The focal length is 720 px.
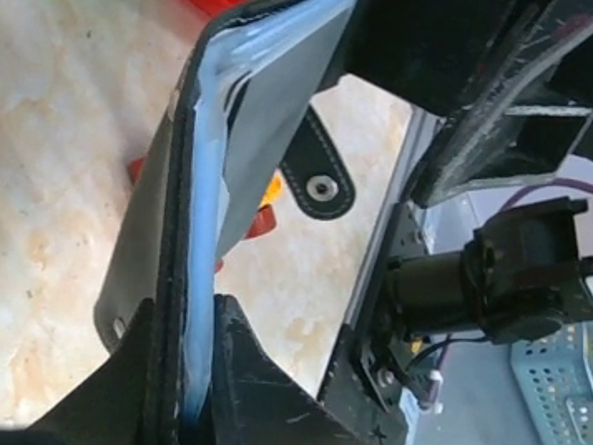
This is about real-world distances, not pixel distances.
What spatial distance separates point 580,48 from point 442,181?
0.242ft

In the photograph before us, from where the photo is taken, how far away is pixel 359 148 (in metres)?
0.61

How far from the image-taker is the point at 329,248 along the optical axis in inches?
20.44

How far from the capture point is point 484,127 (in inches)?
7.49

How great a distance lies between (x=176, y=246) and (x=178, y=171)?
1.5cm

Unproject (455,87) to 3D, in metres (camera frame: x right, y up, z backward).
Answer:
(0.051, 0.044, -0.244)

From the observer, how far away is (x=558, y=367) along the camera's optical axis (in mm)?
876

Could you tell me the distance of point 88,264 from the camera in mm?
296

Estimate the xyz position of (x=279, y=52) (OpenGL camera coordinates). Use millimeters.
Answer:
(-4, 38, -160)

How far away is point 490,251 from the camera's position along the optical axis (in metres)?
0.54

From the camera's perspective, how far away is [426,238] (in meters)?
0.69

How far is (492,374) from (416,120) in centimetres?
29.4

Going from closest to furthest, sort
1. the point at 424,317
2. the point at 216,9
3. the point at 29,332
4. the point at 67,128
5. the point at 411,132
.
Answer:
the point at 29,332
the point at 67,128
the point at 216,9
the point at 424,317
the point at 411,132

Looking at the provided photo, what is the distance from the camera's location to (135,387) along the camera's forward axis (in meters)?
0.09

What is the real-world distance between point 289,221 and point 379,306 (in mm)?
122

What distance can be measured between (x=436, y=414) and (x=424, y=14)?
1.524 ft

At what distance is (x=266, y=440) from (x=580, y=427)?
91.4 centimetres

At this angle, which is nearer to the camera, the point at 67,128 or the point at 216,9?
the point at 67,128

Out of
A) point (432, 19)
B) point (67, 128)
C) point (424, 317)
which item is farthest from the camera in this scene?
point (424, 317)

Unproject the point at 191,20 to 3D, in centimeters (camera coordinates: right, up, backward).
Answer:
(-6.1, 11.6, -40.8)

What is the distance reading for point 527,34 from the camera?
0.20 meters

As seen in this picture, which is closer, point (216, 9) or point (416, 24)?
point (416, 24)

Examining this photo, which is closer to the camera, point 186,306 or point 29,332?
point 186,306
